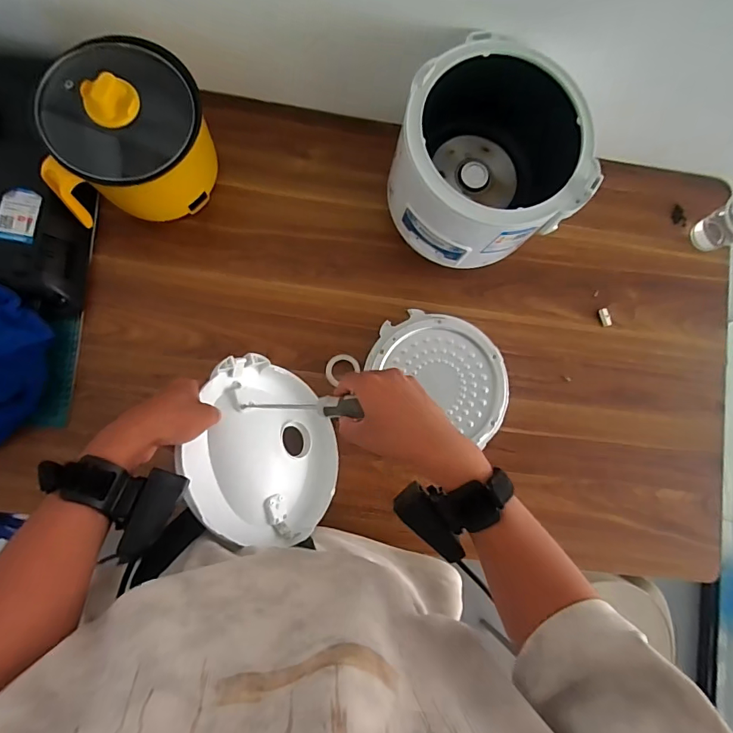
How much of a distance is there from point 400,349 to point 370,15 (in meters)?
0.53

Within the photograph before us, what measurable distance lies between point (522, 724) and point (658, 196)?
780 mm

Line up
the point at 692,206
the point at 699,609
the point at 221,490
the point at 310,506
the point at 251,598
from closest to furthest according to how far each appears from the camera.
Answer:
the point at 251,598, the point at 221,490, the point at 310,506, the point at 692,206, the point at 699,609

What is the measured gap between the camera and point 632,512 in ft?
2.06

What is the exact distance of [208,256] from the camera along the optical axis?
61.8 cm

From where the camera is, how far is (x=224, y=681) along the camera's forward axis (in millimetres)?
259

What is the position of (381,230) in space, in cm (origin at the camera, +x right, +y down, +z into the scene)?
(2.1, -18.9, 62.0)

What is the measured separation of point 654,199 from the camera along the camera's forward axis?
73.8cm

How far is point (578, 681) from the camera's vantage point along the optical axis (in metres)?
0.30

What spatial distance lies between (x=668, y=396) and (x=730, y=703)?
1314mm

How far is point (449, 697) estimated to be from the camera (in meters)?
0.29

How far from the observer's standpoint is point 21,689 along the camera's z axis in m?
0.26

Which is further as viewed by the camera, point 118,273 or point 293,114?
point 293,114

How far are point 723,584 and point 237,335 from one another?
1610 mm

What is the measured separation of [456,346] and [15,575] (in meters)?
0.51

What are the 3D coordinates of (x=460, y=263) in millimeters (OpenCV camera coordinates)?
(123, -134, 582)

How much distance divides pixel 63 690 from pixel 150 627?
0.05m

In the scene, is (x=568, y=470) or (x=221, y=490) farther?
(x=568, y=470)

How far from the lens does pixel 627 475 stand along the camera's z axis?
625 millimetres

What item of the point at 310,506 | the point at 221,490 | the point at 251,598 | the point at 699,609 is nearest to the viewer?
the point at 251,598

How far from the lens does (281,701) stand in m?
0.24

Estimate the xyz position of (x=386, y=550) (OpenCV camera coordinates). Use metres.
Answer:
(0.024, 0.222, 0.538)

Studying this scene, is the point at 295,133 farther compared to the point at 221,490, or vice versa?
the point at 295,133
